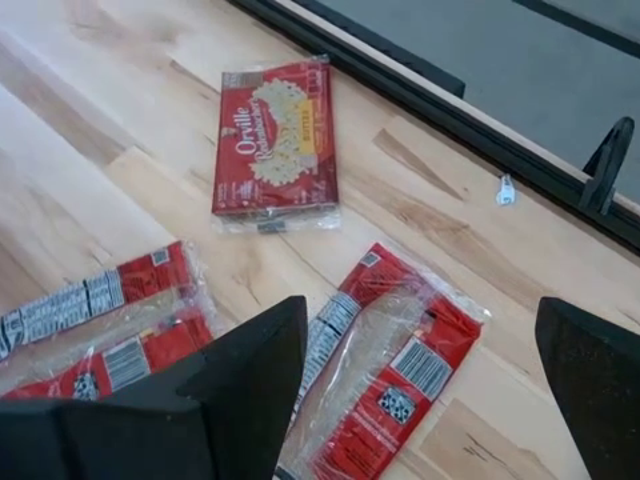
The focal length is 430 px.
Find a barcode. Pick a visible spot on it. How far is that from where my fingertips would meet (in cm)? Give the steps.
Where the fingertips would meet: pixel (424, 318), depth ~ 10.9 cm
Barcode: pixel (419, 364), depth ~ 30.5 cm
Forward = object depth - fingertip depth = 30.5 - 10.9 = 19.6 cm
Right of the fingertips ~ 1.5 cm
Down from the fingertips ~ 6.6 cm
Straight-line distance = sqrt(forward**2 + right**2 + down**2) = sqrt(19.6**2 + 1.5**2 + 6.6**2) = 20.7 cm
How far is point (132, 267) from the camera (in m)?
0.344
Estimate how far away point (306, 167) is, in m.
0.375
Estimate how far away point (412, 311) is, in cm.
32.3
